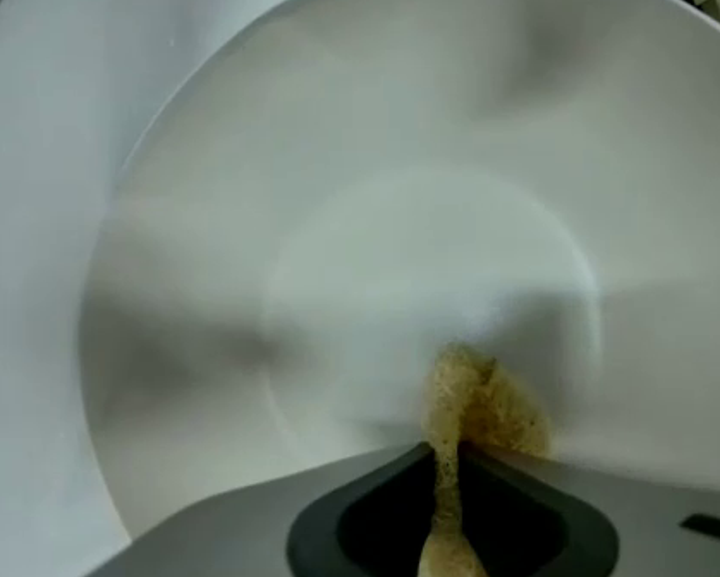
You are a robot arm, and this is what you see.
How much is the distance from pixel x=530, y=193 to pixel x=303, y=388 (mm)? Around 157 mm.
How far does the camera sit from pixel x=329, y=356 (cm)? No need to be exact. Around 14 cm.
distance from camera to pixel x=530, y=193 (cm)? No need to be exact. Around 11 cm.
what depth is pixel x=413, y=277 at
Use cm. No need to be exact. Around 13 cm.
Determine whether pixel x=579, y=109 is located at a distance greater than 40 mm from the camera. Yes.
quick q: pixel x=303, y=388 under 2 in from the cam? No.
